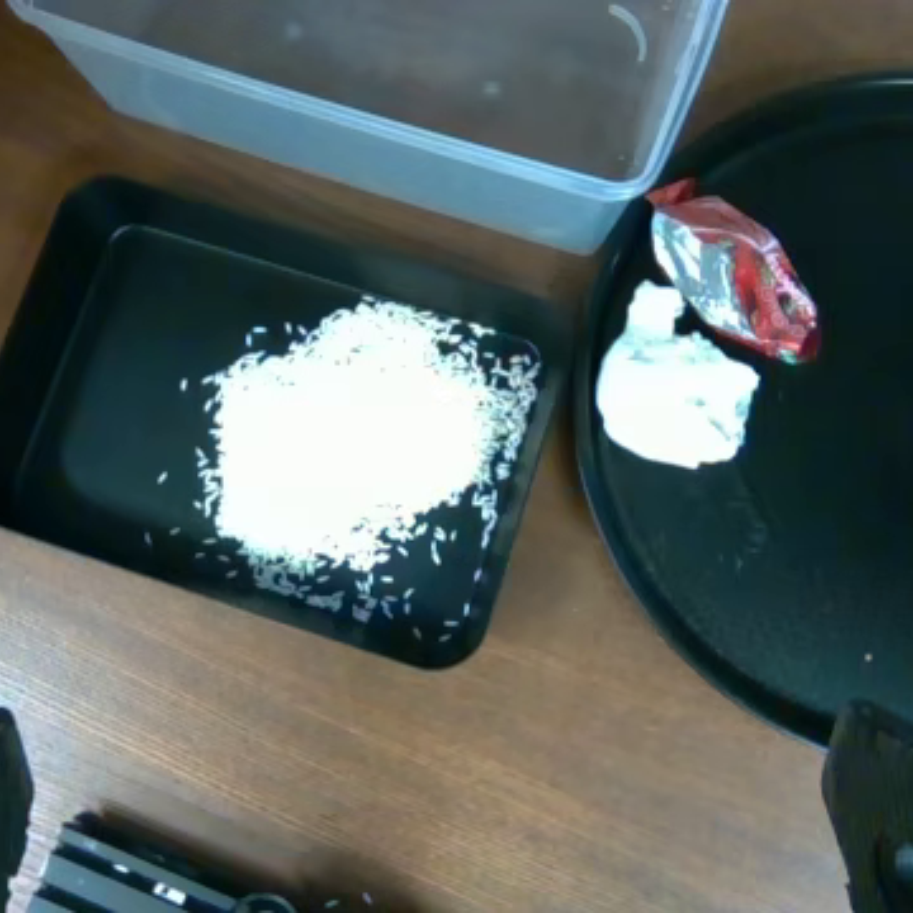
Input: If the red wrapper were pushed directly away from the centre of the photo, which way would it move in the image, left or right? Return JSON.
Output: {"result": "right"}
Input: To keep a napkin apart from the red wrapper, which side of the photo, right or left, should it be placed on? Return JSON.
Output: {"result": "left"}
